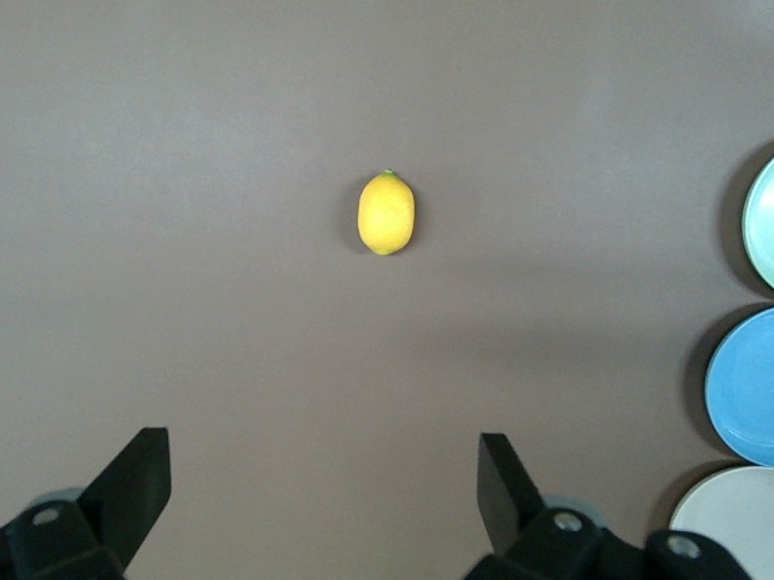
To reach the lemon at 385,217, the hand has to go right.
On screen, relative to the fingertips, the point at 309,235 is higher.
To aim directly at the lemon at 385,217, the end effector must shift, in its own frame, up.
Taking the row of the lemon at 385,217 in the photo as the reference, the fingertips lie below it.
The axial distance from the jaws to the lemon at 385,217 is 16 in.
